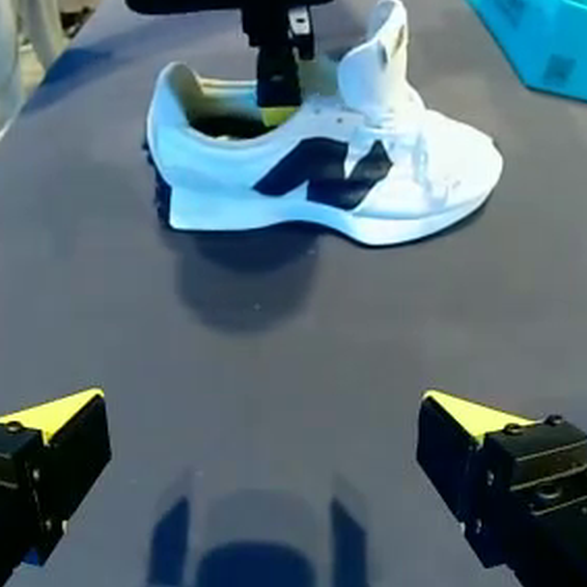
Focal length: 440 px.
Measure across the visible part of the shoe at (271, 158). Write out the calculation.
True size ≈ 20.9 cm
Edge pixels: (170, 190), (432, 110)
Apparent size = √((432 − 170)² + (190 − 110)²) = 274 px
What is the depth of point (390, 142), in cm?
29.8
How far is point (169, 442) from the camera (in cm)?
25.2
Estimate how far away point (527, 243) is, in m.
0.338
